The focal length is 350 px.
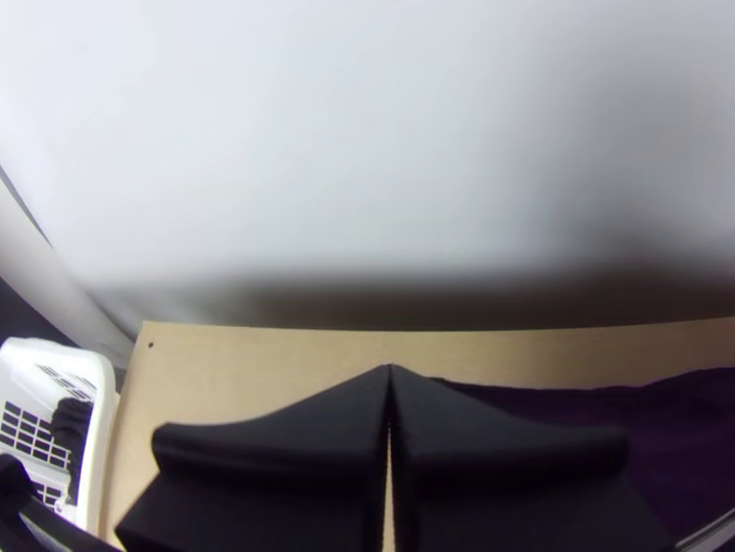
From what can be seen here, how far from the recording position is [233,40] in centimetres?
20.4

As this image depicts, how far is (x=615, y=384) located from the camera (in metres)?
0.234

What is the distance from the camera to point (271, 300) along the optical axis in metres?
0.480

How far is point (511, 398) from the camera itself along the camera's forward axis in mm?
243

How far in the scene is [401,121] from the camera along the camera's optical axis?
0.828ft

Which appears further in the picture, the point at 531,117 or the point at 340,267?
the point at 340,267

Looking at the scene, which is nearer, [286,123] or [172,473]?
[172,473]

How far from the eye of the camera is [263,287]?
458 millimetres

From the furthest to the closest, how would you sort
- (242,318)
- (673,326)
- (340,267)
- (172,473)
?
1. (242,318)
2. (340,267)
3. (673,326)
4. (172,473)

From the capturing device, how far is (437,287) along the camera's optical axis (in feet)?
1.359

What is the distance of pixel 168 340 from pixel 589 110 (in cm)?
43.1

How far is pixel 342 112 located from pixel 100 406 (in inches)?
13.40

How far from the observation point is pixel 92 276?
50.9cm

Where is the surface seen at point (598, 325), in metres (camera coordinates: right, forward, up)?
(0.350, 0.448, -0.074)

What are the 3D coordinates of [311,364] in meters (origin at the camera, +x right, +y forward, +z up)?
(-0.046, 0.282, -0.072)

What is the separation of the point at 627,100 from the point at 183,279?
0.565m

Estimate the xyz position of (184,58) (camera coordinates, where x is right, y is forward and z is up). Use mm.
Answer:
(-148, 214, 172)

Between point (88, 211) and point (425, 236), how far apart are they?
45.1 centimetres

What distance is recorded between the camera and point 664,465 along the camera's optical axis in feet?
0.589

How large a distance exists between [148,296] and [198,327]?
299mm

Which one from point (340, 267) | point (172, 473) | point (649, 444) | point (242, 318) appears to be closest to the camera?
point (172, 473)

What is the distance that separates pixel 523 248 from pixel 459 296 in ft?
0.357

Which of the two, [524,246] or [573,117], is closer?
[573,117]
